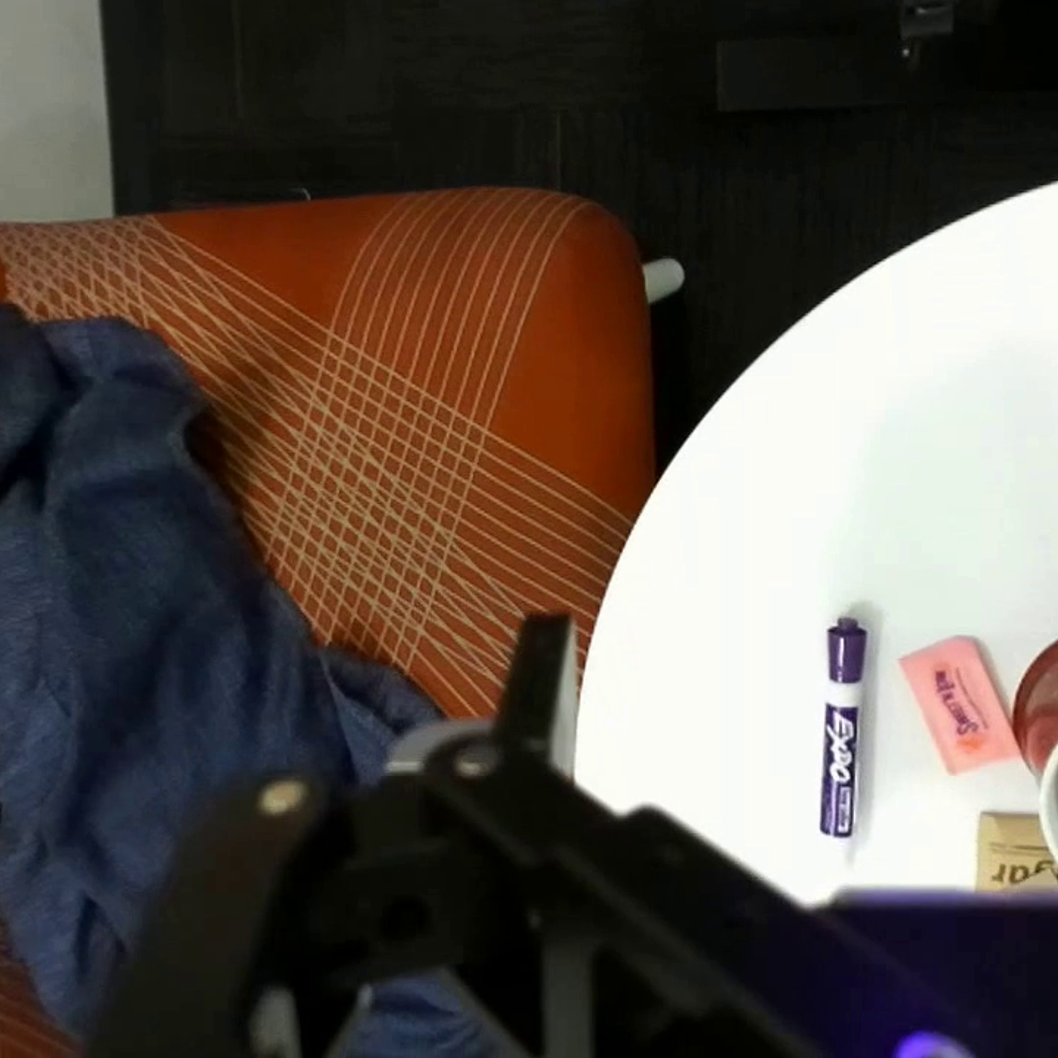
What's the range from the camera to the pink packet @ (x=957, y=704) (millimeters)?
501
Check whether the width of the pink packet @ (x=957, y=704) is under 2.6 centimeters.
nope
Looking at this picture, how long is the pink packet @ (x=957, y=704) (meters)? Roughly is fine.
0.06
